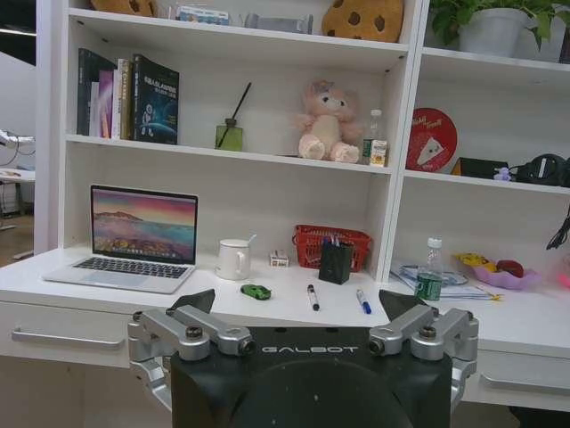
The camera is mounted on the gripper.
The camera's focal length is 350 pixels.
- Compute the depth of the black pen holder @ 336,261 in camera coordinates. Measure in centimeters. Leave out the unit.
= 99
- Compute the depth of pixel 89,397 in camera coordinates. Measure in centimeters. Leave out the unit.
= 129
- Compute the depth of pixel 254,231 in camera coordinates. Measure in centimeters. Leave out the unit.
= 128
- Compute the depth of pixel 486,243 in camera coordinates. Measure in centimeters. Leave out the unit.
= 129
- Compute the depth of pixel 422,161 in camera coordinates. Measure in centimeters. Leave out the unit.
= 117
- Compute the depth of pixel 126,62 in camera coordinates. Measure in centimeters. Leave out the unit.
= 100
